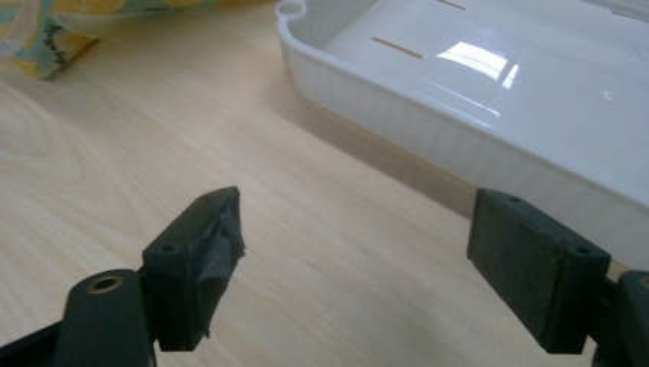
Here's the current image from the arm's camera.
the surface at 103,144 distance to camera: 17 centimetres
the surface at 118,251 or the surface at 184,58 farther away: the surface at 184,58
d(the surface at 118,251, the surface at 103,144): 6 centimetres
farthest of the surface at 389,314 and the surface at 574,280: the surface at 389,314
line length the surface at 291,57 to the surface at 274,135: 4 centimetres
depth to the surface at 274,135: 17 centimetres
